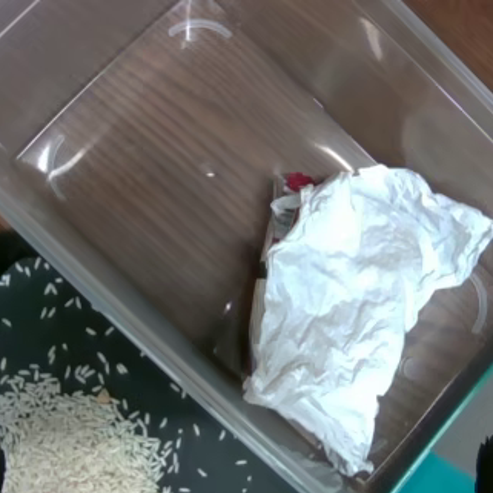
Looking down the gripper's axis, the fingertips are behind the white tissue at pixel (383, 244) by 18 cm.
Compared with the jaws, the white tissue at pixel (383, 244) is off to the right.
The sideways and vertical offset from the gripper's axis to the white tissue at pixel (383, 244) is 8 cm to the right and 3 cm down.
